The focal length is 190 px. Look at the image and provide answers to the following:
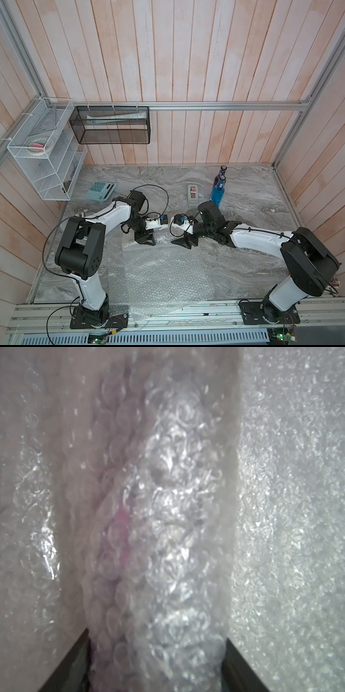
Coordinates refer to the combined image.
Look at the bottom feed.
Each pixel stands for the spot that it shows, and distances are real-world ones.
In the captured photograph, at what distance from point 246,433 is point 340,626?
0.158 metres

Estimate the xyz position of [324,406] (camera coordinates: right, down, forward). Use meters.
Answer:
(0.118, -0.083, 0.168)

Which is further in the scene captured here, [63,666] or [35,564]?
[35,564]

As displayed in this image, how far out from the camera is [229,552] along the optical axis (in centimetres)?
13.8

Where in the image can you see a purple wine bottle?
(116, 532)

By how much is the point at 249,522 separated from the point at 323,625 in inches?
3.85

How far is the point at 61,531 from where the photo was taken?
0.109 metres

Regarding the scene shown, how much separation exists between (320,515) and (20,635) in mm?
221

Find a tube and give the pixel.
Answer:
(158, 496)

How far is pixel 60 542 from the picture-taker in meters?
0.109

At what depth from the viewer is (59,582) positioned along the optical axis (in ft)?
0.358

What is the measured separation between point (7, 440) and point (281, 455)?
0.182 metres

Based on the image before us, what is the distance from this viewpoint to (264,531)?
0.147m

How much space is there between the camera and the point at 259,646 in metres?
0.145

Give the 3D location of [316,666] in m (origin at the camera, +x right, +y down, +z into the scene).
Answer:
(0.109, 0.105, 0.158)

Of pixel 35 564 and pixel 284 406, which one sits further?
pixel 284 406

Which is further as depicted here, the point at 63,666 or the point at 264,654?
the point at 264,654

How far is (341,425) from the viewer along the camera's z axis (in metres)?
0.173

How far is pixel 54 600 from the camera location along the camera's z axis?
0.108 metres
